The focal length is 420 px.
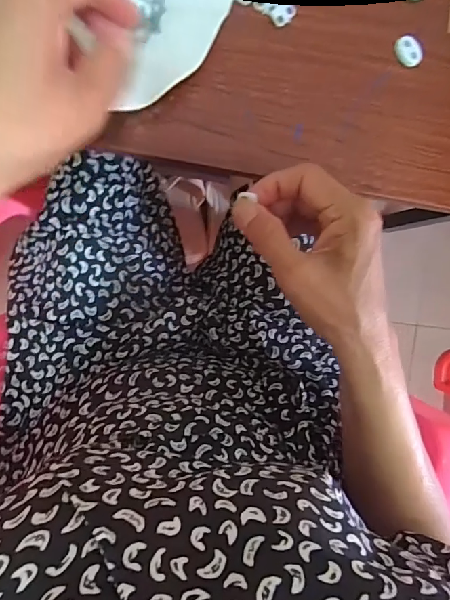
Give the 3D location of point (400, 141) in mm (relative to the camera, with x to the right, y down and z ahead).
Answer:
(139, -126, 335)

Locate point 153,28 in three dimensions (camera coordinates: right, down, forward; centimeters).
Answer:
(-4.9, -18.8, 29.3)

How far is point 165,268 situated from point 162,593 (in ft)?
1.011

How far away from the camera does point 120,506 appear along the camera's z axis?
0.187 m

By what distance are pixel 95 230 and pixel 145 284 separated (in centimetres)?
7.3

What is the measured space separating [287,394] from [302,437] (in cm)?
4.3

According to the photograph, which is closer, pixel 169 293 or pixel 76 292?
pixel 76 292

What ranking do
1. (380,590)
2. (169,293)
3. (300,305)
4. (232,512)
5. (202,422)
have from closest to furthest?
1. (380,590)
2. (232,512)
3. (300,305)
4. (202,422)
5. (169,293)

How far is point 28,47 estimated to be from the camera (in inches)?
7.11

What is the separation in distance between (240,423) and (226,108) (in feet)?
0.782

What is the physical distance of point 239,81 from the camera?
0.315m

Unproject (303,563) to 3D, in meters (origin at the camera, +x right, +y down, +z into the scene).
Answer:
(0.033, 0.110, 0.176)

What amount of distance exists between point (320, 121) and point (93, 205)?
21.7 centimetres

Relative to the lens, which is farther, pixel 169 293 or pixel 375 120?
pixel 169 293

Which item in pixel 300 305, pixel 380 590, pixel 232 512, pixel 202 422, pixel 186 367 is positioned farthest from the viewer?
pixel 186 367

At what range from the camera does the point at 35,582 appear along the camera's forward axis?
162mm

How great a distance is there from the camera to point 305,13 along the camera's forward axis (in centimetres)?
31.5

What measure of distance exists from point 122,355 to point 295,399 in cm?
16.6

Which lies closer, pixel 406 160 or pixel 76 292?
pixel 406 160

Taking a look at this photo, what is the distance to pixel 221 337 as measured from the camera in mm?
417

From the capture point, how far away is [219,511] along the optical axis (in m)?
0.198

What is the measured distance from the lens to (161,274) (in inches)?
16.84

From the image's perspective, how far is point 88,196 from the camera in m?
0.398
